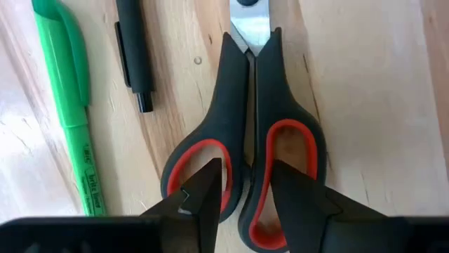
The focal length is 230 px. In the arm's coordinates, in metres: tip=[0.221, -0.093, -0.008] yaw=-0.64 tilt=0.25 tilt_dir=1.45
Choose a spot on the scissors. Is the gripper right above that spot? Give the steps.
Scissors: pixel (256, 126)
Where the gripper would land: (247, 168)
Offset right in the picture ≈ 0.004 m
Offset up in the picture ≈ 0.022 m
Picture right, in the arm's axes = (cos(yaw), sin(yaw)) = (cos(-0.64), sin(-0.64)) = (0.802, -0.597)
Picture up, in the arm's axes = (-sin(yaw), cos(yaw)) = (0.597, 0.802)
Move = offset right * picture right + offset up * picture up = 0.004 * (0.802, -0.597) + 0.022 * (0.597, 0.802) = (0.016, 0.015) m
Goal = tip + move = (0.221, -0.093) + (0.016, 0.015) = (0.237, -0.078) m
Length of the move = sqrt(0.016^2 + 0.015^2) = 0.022 m
Lined up (within 0.02 m)? 0.022 >= 0.02, so no
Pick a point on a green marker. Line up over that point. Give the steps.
Green marker: pixel (66, 105)
Where the gripper would land: (247, 168)
Offset right in the picture ≈ -0.081 m
Offset up in the picture ≈ 0.030 m
Picture right, in the arm's axes = (cos(yaw), sin(yaw)) = (cos(-0.64), sin(-0.64)) = (0.802, -0.597)
Picture up, in the arm's axes = (-sin(yaw), cos(yaw)) = (0.597, 0.802)
Move = offset right * picture right + offset up * picture up = -0.081 * (0.802, -0.597) + 0.030 * (0.597, 0.802) = (-0.047, 0.072) m
Goal = tip + move = (0.221, -0.093) + (-0.047, 0.072) = (0.174, -0.021) m
Length of the move = sqrt((-0.047)^2 + 0.072^2) = 0.086 m
Already lined up (within 0.02 m)? 0.086 >= 0.02, so no
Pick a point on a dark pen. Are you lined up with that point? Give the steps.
Dark pen: pixel (133, 56)
Where the gripper would land: (247, 168)
Offset right in the picture ≈ -0.048 m
Offset up in the picture ≈ 0.051 m
Picture right, in the arm's axes = (cos(yaw), sin(yaw)) = (cos(-0.64), sin(-0.64)) = (0.802, -0.597)
Picture up, in the arm's axes = (-sin(yaw), cos(yaw)) = (0.597, 0.802)
Move = offset right * picture right + offset up * picture up = -0.048 * (0.802, -0.597) + 0.051 * (0.597, 0.802) = (-0.008, 0.070) m
Goal = tip + move = (0.221, -0.093) + (-0.008, 0.070) = (0.213, -0.023) m
Length of the move = sqrt((-0.008)^2 + 0.070^2) = 0.070 m
Lined up (within 0.02 m)? 0.070 >= 0.02, so no
